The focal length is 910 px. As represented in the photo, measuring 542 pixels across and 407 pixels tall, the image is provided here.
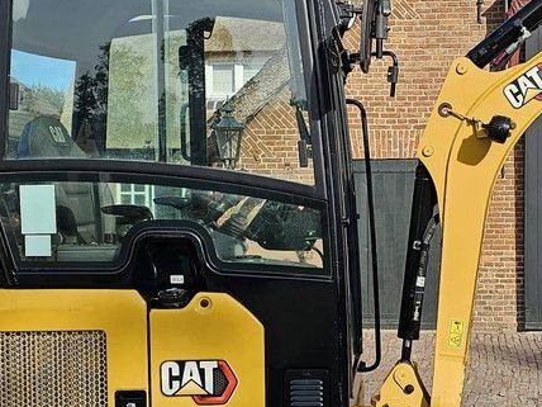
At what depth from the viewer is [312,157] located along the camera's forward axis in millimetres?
3367

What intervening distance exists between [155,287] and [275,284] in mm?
425

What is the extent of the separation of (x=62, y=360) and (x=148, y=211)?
0.62 meters

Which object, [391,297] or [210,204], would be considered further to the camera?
[391,297]

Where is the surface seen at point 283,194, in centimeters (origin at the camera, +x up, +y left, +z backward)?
(3, -5, -335)

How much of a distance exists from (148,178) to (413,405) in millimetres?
1400

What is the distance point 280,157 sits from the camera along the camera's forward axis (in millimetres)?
3386

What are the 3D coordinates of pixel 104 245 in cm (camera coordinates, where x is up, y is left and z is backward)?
(-15, 59, -337)

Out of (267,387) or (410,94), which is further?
(410,94)

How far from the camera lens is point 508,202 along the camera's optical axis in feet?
37.8

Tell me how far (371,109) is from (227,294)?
9.06 meters

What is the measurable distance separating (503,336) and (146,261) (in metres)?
8.76

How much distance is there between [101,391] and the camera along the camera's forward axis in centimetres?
336

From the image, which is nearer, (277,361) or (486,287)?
(277,361)

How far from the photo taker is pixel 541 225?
11.2 metres

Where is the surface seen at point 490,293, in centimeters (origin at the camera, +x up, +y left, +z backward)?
(-116, -285, -1154)

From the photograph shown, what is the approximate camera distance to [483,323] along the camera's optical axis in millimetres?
11616

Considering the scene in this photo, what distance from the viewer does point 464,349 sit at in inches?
144

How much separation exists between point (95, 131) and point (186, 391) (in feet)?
3.25

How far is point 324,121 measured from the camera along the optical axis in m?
3.38

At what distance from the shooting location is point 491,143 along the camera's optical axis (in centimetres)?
365
